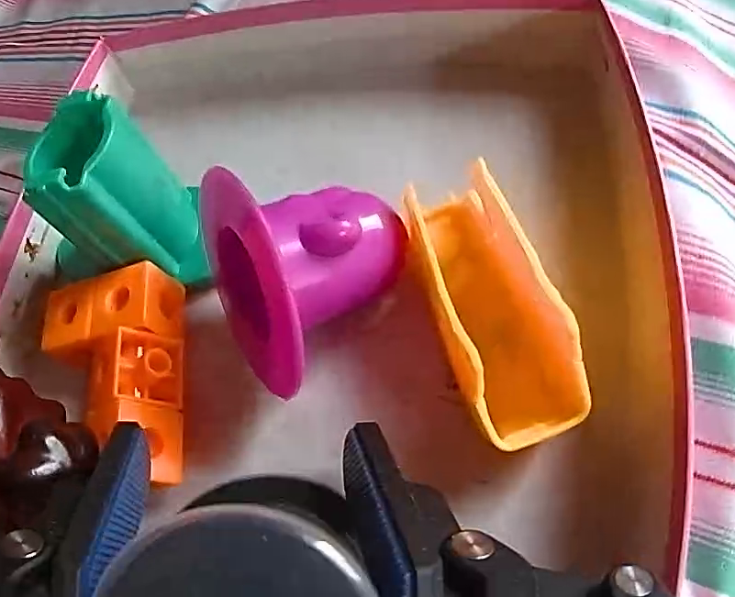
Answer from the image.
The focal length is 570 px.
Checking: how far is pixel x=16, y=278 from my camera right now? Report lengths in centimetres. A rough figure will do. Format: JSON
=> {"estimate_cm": 16}
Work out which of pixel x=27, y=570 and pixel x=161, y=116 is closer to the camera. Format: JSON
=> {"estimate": "pixel x=27, y=570"}
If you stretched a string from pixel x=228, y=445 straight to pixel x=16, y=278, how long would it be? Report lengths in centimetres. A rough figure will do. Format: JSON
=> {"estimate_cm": 9}
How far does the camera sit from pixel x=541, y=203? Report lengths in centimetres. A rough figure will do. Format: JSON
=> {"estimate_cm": 16}
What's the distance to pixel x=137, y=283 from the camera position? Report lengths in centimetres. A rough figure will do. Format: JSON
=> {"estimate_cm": 14}
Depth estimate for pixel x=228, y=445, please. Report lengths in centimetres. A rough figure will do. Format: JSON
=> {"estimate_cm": 14}
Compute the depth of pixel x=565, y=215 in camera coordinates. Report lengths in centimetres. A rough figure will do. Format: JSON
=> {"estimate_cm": 16}
